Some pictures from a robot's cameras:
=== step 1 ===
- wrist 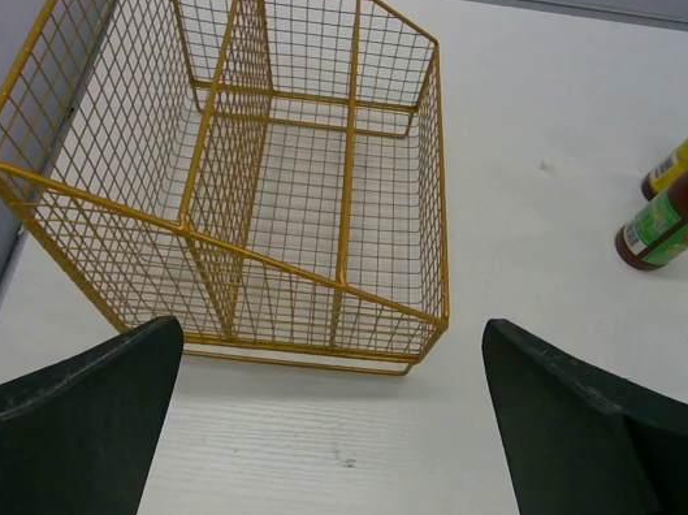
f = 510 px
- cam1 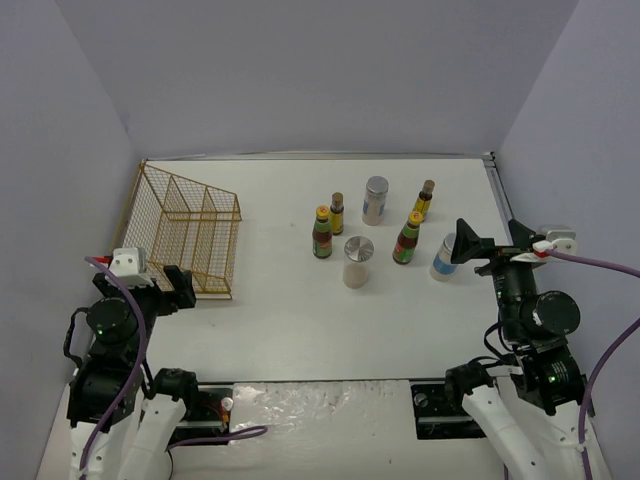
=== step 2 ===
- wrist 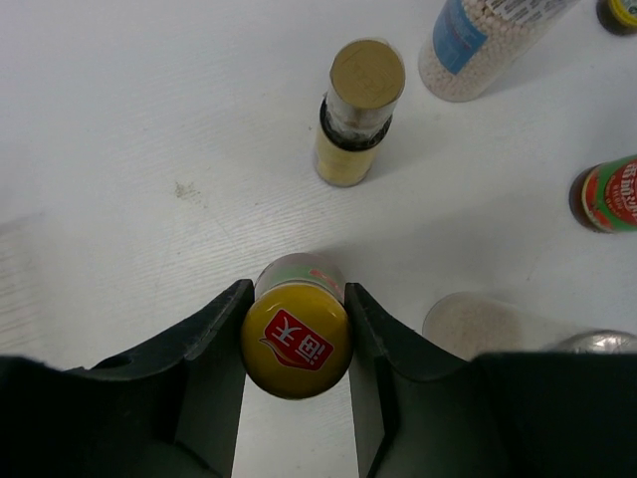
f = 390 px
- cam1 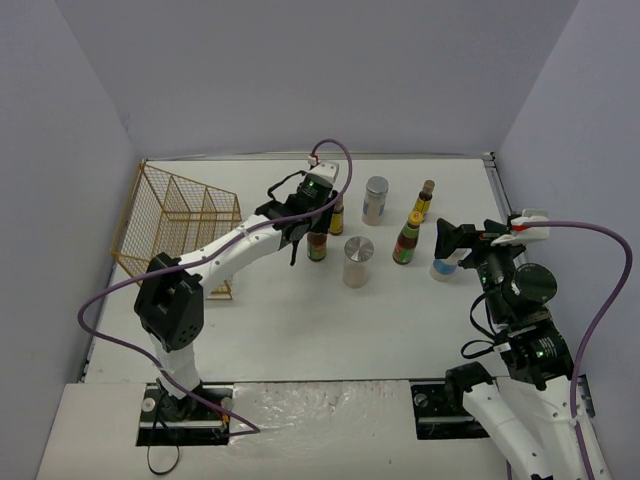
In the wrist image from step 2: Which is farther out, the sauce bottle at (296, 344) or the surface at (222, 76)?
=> surface at (222, 76)
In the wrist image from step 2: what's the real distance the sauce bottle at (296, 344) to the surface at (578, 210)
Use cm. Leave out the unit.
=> 27.6
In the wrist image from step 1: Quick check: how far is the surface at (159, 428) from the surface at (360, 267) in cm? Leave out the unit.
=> 32.0
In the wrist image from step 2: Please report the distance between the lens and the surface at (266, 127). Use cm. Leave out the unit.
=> 29.6
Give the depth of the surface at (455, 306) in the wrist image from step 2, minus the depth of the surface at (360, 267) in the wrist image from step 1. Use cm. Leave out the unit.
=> -16.9
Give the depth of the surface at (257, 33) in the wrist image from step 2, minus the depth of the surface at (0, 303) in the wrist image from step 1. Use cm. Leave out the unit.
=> -11.5
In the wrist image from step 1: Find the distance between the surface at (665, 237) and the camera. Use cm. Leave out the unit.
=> 42.9
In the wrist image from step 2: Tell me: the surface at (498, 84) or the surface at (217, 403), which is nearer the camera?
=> surface at (217, 403)
